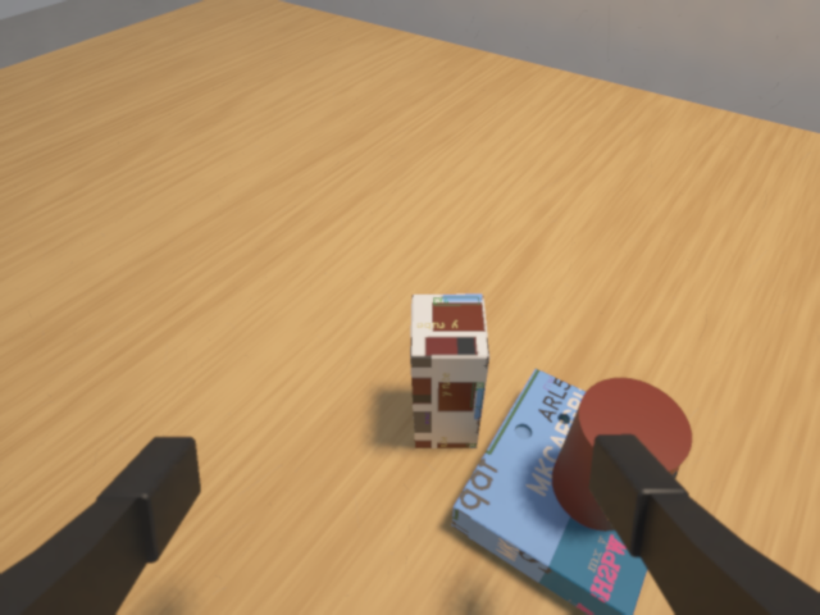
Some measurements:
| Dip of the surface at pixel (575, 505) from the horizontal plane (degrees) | 90 deg |
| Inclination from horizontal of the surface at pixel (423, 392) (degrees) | 90 deg |
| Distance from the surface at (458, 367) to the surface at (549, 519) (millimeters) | 74mm |
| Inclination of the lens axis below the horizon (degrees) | 48 deg |
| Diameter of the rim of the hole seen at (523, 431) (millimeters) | 8mm |
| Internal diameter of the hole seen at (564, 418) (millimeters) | 6mm |
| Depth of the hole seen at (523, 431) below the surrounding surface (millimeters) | 3mm |
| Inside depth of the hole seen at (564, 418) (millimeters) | 7mm |
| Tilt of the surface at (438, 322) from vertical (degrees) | 90 deg |
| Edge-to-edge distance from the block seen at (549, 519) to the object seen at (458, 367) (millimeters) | 8mm |
